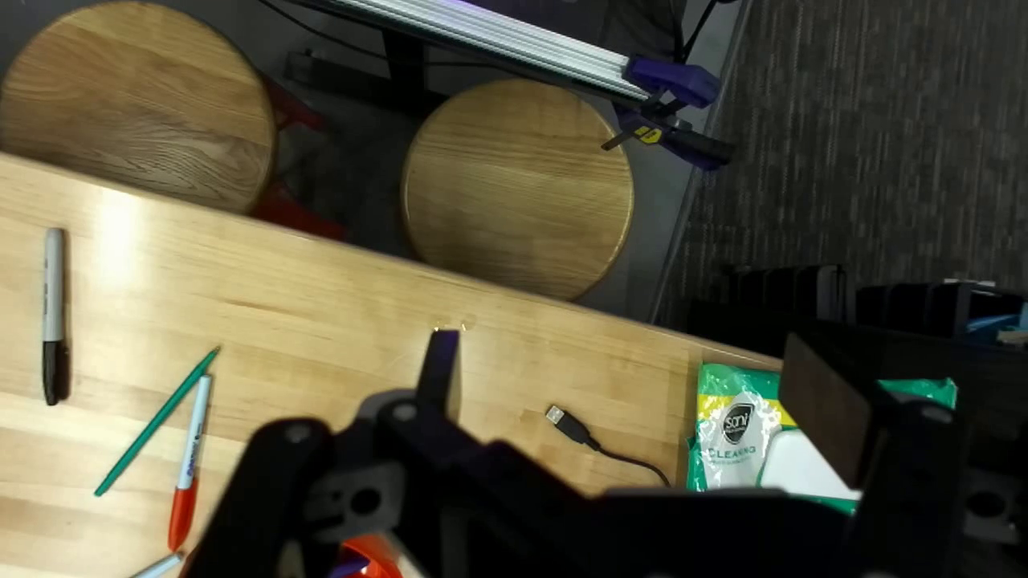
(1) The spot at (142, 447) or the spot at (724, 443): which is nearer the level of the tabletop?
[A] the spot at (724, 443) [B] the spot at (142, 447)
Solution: B
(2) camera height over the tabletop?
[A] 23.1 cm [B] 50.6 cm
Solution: B
